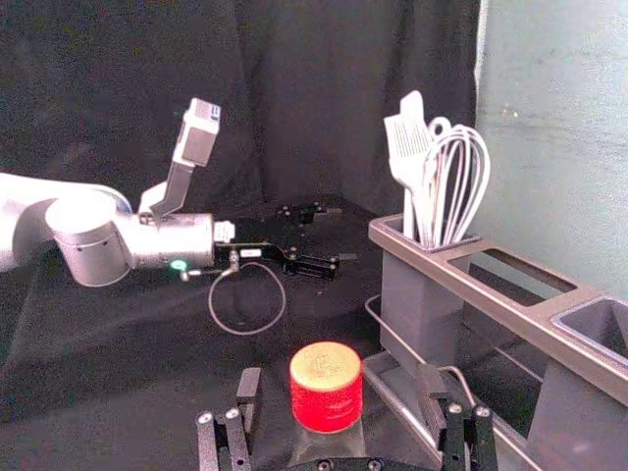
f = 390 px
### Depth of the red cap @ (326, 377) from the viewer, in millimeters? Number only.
149

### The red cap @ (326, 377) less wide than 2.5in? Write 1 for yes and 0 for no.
1

